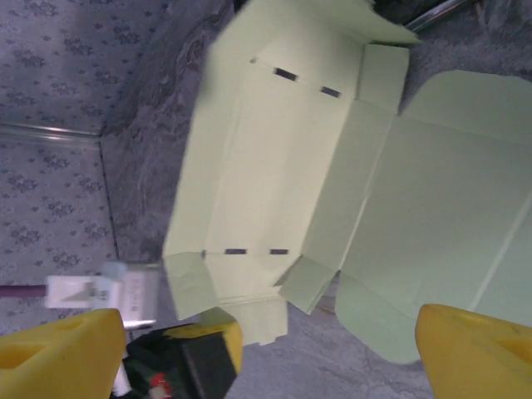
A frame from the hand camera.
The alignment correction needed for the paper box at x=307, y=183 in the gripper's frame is 36 millimetres right and 38 millimetres down.
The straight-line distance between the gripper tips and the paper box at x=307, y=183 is 206 millimetres.
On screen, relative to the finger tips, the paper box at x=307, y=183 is higher.
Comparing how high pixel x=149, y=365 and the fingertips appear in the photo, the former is lower.
